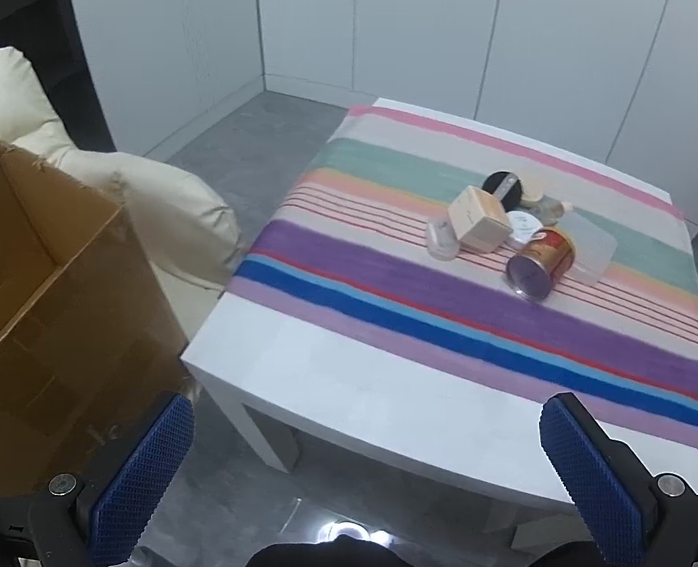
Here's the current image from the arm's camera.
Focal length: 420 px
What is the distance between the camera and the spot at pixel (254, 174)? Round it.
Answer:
49 in
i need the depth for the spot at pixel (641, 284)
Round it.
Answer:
17 in
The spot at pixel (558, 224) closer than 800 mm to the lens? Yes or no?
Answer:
yes
